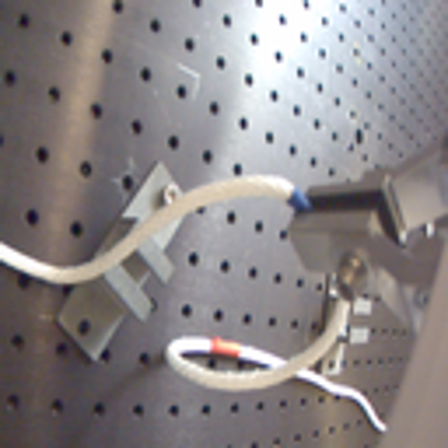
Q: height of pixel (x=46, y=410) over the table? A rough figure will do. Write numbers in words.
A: zero millimetres
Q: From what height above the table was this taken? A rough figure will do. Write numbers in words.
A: one hundred ninety-five millimetres
